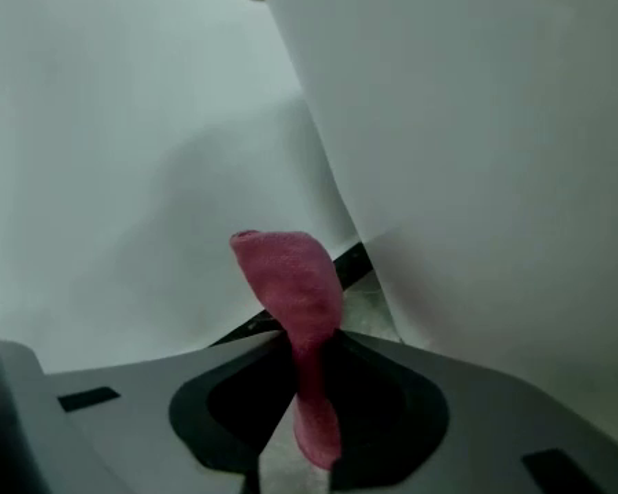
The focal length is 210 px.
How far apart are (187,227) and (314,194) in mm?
171

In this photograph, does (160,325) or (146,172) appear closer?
(146,172)

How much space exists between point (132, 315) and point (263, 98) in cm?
34.0

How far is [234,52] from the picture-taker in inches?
6.04

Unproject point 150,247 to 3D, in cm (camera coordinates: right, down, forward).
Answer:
(-19.0, 0.2, 21.8)

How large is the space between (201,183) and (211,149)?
40mm

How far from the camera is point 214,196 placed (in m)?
0.226

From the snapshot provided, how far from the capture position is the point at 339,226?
341 mm

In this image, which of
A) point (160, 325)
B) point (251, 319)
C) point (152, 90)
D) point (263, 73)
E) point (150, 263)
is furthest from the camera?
point (251, 319)

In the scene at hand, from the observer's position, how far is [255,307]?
35.1 centimetres

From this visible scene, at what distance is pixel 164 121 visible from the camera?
0.530 ft

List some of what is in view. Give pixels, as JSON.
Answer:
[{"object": "pink cloth", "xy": [295, 297]}]

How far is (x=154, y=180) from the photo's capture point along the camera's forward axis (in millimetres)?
186

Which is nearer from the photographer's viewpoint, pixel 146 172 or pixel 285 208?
pixel 146 172

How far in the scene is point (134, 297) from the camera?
237mm

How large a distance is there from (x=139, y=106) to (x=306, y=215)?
0.788 feet

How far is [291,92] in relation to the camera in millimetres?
200

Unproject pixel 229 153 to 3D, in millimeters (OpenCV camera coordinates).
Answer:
(-89, -102, 209)
